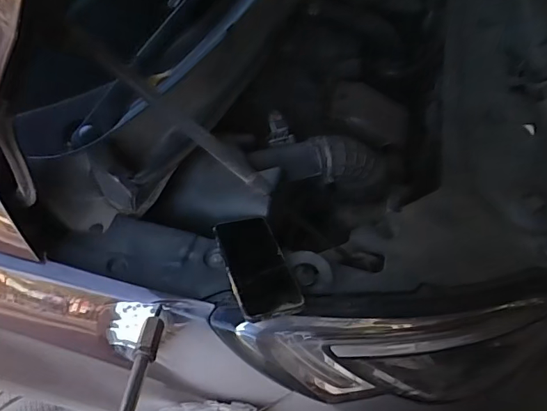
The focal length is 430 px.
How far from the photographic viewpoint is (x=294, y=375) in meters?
0.539

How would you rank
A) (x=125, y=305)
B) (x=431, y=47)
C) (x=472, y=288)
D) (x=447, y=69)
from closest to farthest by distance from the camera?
(x=125, y=305) → (x=472, y=288) → (x=447, y=69) → (x=431, y=47)

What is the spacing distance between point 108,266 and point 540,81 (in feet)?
3.432

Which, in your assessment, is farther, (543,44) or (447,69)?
(543,44)

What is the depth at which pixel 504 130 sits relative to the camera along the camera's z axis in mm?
872

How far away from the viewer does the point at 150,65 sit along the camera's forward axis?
27.42 inches

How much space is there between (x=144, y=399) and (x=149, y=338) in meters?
0.203

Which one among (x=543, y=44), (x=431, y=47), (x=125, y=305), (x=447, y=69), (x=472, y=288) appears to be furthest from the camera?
(x=431, y=47)

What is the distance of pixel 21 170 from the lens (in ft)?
1.569

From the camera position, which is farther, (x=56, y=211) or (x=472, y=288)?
(x=472, y=288)

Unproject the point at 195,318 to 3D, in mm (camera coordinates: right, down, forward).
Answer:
(-93, 134, 517)

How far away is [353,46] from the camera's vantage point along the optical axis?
3.915 feet

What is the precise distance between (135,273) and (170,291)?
5.3 cm

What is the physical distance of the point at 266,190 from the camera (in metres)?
0.523

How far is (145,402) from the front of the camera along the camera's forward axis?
61.2 cm

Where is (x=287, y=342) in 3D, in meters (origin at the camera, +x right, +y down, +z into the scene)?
(0.018, 0.169, 0.534)

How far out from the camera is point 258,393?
0.544 meters

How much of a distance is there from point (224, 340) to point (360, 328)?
47.0cm

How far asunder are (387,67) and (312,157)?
58.2 cm

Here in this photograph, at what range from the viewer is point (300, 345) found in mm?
539

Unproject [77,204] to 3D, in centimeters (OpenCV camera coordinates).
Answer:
(-27.2, -0.1, 60.1)

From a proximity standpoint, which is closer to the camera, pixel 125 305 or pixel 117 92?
pixel 125 305

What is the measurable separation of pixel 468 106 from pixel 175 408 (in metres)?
0.799
